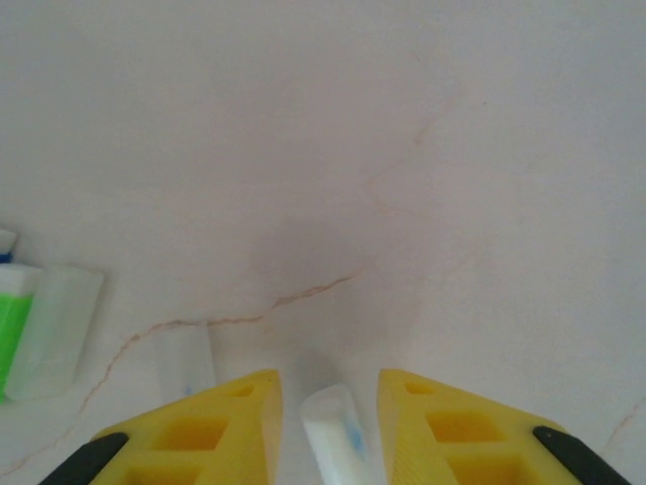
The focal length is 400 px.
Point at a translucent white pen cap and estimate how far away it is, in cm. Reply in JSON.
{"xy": [66, 295], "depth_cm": 11.5}
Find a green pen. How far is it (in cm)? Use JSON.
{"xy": [18, 278], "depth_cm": 10.7}
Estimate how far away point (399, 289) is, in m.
0.125
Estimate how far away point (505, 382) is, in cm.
12.7
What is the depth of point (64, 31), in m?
0.120
